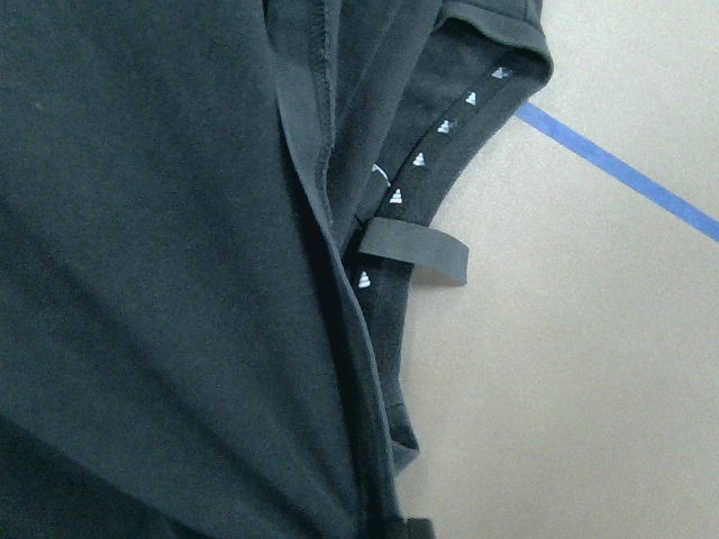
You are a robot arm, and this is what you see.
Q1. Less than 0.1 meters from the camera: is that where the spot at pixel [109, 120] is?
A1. No.

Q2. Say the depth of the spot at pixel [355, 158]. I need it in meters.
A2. 0.205 meters.

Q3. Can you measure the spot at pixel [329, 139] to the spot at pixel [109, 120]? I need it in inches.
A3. 2.8 inches.

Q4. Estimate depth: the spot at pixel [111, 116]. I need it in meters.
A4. 0.163 meters.

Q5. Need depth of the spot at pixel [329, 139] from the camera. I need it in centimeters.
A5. 18.3 centimeters.

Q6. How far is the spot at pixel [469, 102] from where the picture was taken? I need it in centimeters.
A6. 23.6 centimeters.

